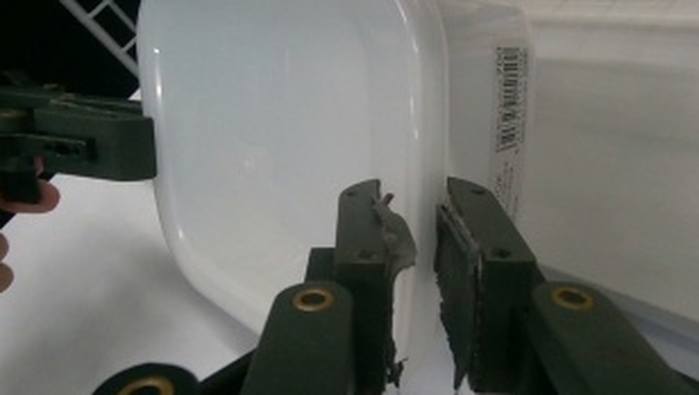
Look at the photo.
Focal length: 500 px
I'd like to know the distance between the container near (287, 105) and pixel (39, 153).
approximately 0.106 metres
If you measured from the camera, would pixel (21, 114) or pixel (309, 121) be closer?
pixel (309, 121)
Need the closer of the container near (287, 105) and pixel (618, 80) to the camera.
the container near (287, 105)
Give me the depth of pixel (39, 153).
approximately 0.186 metres
